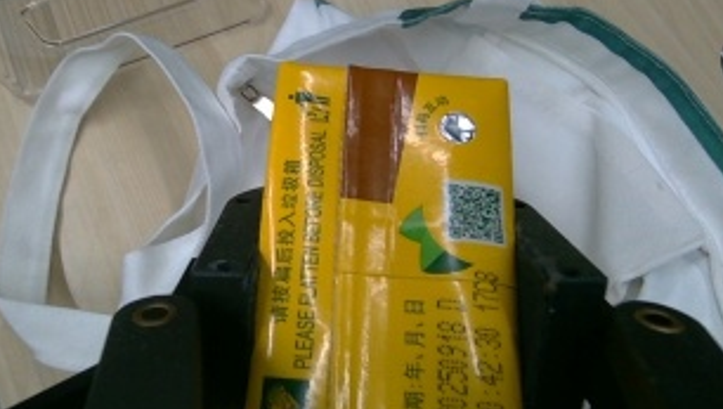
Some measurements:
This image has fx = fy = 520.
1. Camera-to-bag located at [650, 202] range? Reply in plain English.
Looks like 22.5cm.
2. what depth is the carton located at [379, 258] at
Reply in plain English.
7.9cm or so.
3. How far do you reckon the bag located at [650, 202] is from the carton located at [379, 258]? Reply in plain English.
It's about 18.8cm.
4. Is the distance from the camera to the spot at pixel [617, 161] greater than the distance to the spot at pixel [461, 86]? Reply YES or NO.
YES
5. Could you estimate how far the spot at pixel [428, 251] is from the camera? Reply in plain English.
The spot at pixel [428, 251] sits about 7.9cm away.
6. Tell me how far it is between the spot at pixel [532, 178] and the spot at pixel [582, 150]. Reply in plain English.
Roughly 2.6cm in a straight line.
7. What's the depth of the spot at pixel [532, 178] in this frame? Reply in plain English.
25.6cm or so.
